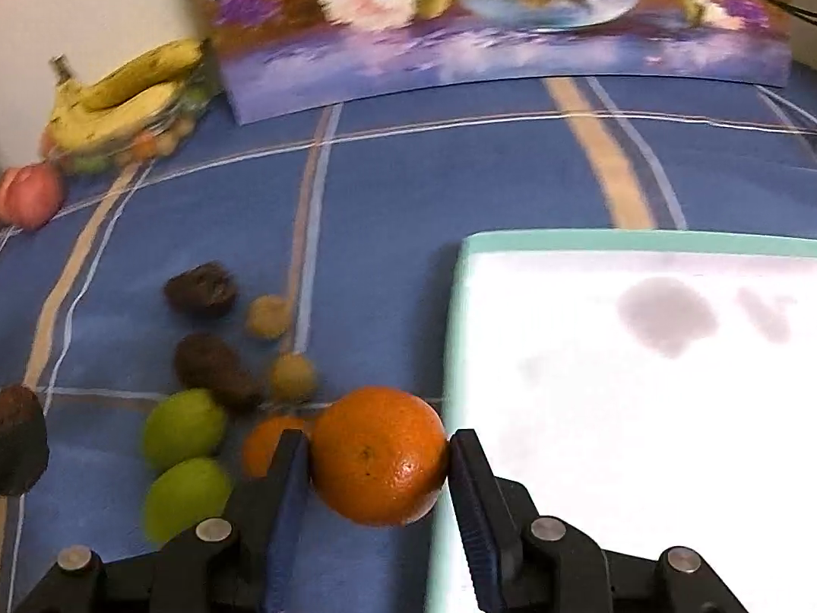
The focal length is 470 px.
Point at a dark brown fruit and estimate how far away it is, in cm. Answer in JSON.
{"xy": [205, 361], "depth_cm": 23.5}
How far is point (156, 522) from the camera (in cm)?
18.1
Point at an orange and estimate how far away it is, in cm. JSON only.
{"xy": [378, 457], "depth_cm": 10.4}
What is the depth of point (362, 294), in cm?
26.4
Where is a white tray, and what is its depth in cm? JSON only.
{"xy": [724, 395], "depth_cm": 18.1}
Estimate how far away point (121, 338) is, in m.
0.289
